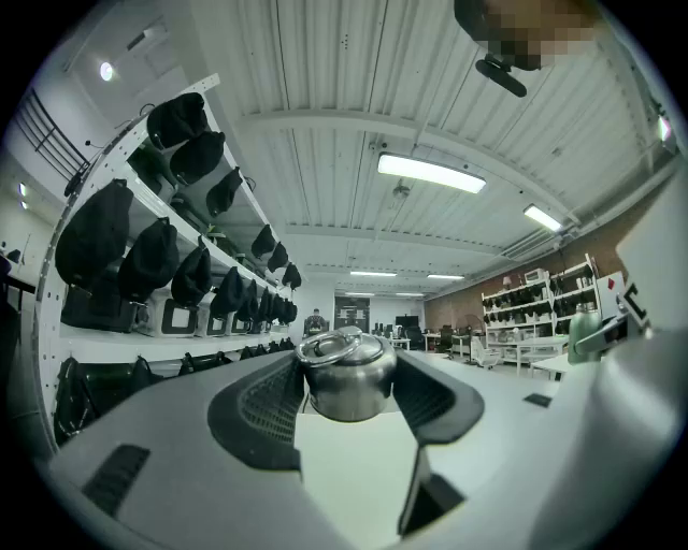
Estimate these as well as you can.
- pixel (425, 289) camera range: 203.3 inches
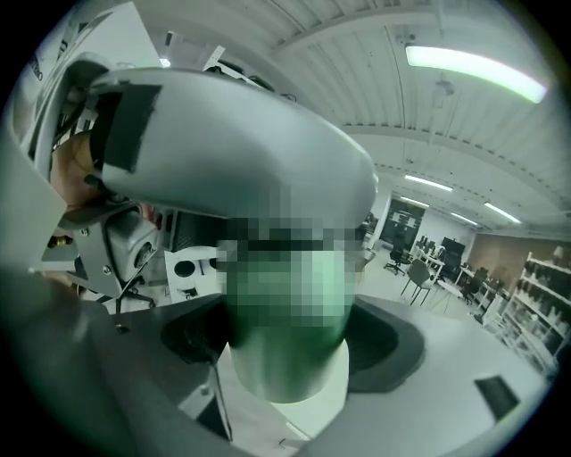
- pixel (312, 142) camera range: 2.1 inches
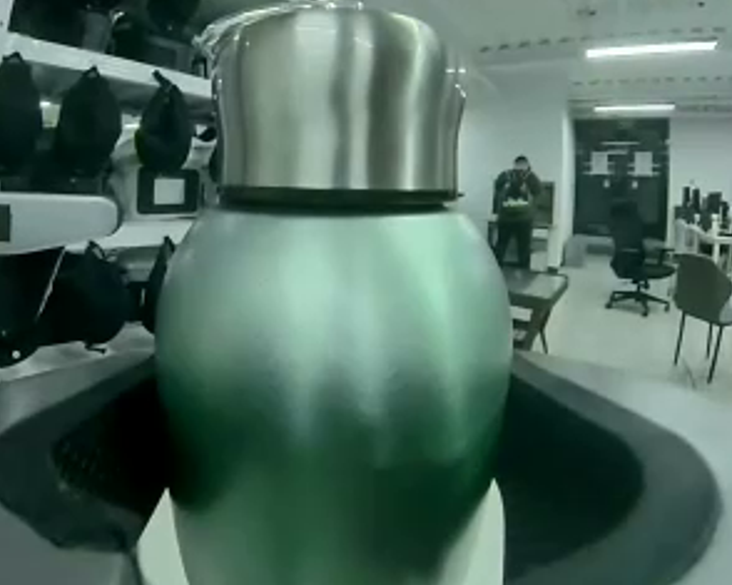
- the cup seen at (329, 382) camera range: 2.3 inches
